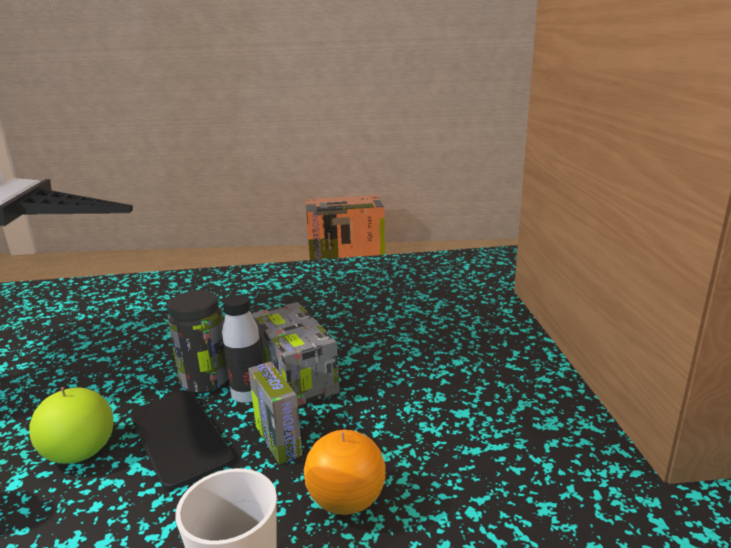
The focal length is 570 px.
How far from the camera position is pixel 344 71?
2612 mm

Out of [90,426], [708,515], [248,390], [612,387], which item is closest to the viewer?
[708,515]

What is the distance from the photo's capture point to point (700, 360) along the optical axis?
1.627ft

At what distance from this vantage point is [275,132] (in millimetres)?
2721

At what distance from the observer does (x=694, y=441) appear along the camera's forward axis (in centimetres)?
53.2

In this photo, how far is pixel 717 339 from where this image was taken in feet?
1.603

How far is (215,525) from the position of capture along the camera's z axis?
432 millimetres

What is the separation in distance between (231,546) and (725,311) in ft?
1.411

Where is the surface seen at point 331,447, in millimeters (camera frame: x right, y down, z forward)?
(-31, 156, 513)

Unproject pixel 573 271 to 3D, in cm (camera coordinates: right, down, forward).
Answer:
(26.6, -0.3, 72.6)

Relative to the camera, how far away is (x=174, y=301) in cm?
68.7

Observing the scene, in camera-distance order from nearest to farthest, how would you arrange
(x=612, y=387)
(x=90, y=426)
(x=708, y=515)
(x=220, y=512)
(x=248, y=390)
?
(x=220, y=512) < (x=708, y=515) < (x=90, y=426) < (x=612, y=387) < (x=248, y=390)

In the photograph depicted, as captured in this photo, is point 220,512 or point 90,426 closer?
point 220,512

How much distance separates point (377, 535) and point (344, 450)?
8.1 cm

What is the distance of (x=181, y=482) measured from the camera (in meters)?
0.564

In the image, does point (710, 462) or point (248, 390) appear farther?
point (248, 390)

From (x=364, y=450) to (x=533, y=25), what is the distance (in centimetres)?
250.6

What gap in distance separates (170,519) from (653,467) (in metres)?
0.474

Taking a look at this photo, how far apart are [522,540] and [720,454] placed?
215 millimetres

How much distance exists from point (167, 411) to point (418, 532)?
12.99 inches

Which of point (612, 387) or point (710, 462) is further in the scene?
point (612, 387)

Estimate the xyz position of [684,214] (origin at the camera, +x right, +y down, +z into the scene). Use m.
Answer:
(0.279, -0.052, 0.496)

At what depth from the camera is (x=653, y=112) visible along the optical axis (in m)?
0.532
